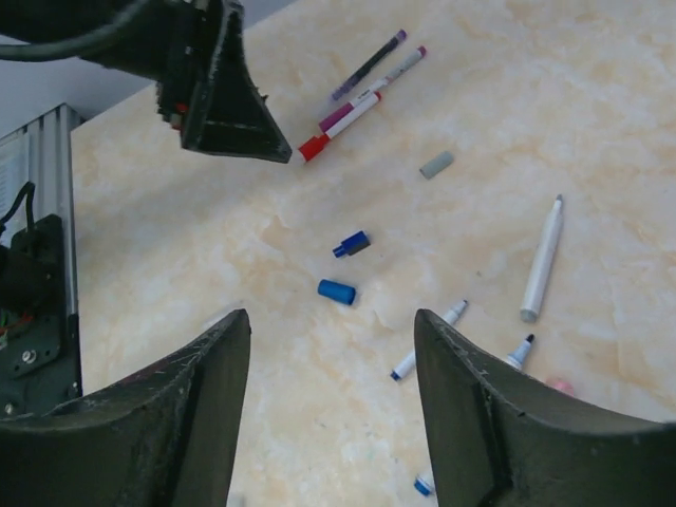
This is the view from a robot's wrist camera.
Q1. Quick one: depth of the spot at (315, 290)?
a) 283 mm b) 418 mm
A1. b)

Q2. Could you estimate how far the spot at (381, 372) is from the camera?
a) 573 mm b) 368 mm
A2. b)

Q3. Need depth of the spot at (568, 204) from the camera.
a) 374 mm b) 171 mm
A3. a)

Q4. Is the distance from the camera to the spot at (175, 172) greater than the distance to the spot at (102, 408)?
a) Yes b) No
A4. a)

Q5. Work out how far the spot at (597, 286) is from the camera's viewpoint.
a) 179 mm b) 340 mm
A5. b)

